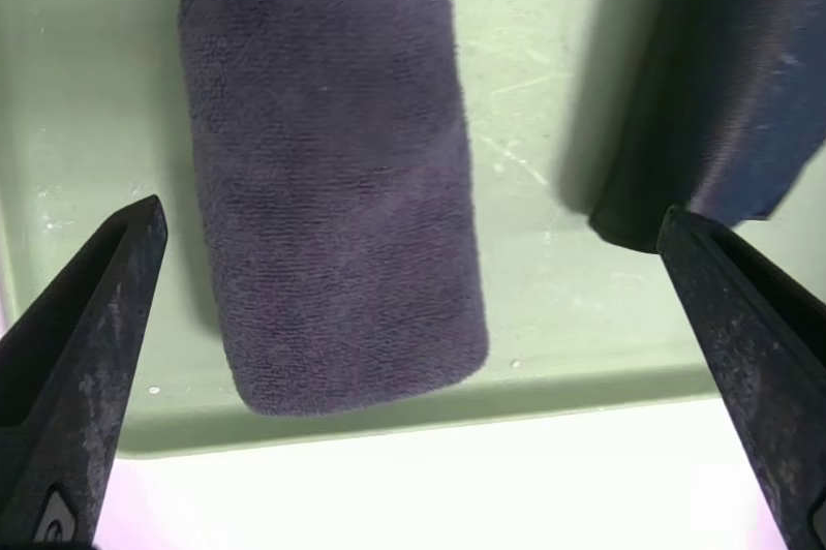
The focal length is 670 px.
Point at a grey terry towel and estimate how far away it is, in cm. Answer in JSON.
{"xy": [315, 6], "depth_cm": 13.8}
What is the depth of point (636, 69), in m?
0.206
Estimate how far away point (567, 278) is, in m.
0.227
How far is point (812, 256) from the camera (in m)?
0.249
